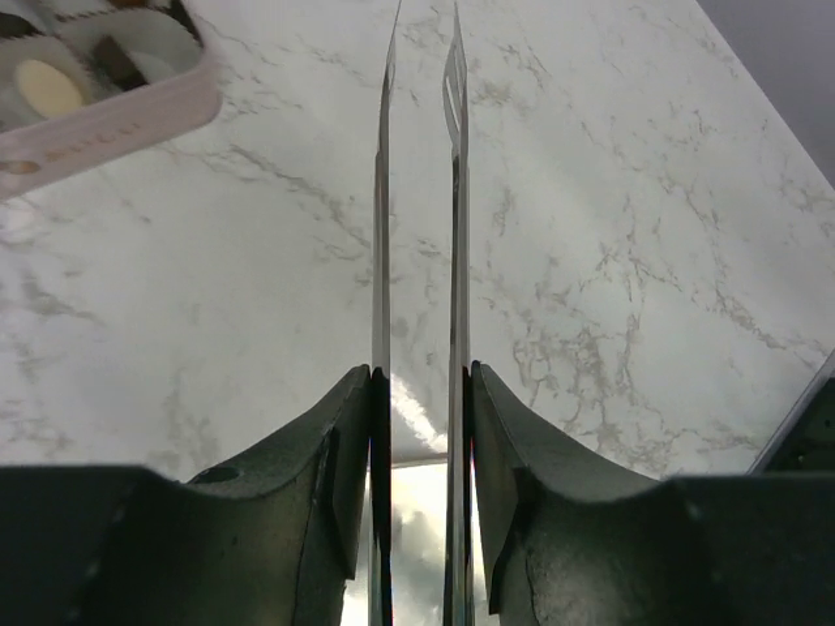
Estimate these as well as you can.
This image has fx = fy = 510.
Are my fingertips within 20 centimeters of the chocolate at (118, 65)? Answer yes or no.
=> No
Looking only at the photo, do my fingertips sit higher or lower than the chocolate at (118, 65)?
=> Lower
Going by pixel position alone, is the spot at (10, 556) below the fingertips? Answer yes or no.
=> Yes
